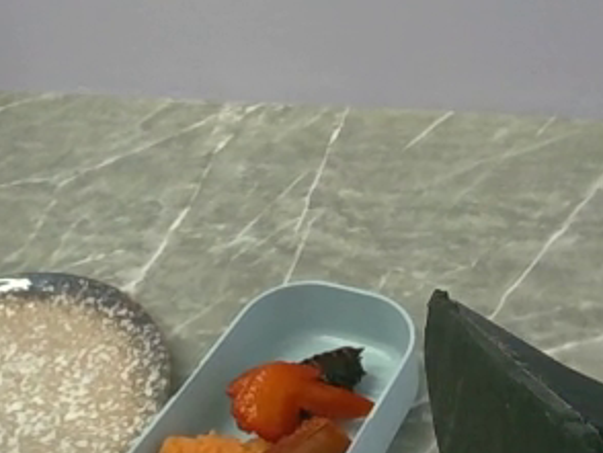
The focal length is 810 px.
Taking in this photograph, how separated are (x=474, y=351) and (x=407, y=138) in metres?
0.553

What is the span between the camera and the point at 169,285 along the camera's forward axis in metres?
0.562

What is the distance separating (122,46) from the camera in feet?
2.627

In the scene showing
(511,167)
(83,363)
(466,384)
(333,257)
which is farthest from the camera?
(511,167)

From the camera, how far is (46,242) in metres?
0.632

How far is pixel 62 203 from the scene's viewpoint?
0.675 meters

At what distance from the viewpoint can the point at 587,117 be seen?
644 millimetres

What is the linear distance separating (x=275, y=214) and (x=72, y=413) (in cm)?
22.0

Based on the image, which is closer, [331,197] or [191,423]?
[191,423]

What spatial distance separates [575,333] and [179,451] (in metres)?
0.231

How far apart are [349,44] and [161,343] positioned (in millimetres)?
332

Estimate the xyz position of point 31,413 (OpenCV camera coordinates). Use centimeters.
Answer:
(-16.1, 11.2, 47.1)

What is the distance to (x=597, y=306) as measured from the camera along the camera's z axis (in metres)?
0.481

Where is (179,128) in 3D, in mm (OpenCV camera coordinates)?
(-115, -92, 751)

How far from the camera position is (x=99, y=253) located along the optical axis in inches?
23.94

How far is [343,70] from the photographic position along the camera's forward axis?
2.336 ft

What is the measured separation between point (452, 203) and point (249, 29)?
0.869 ft

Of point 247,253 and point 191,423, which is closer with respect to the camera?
point 191,423

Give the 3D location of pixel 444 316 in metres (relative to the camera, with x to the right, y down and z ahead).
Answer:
(0.024, 0.015, 0.138)

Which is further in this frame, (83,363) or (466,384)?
(83,363)

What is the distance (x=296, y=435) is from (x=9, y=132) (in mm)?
550

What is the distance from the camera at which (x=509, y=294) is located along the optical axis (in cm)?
50.1

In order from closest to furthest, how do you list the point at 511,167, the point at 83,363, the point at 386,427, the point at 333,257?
the point at 386,427
the point at 83,363
the point at 333,257
the point at 511,167
